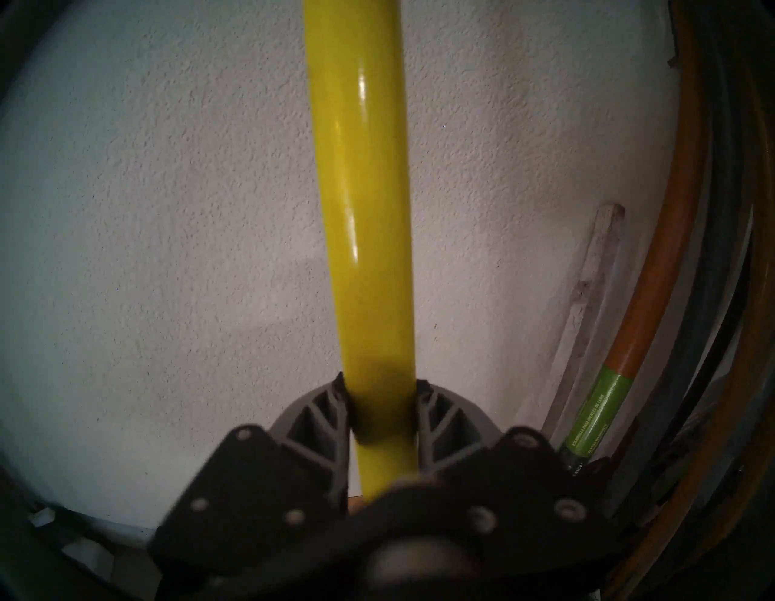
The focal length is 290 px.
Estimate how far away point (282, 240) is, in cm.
22.5
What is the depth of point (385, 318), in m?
0.102
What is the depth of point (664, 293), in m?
0.210
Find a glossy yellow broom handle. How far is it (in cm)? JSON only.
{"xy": [351, 36], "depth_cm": 7.2}
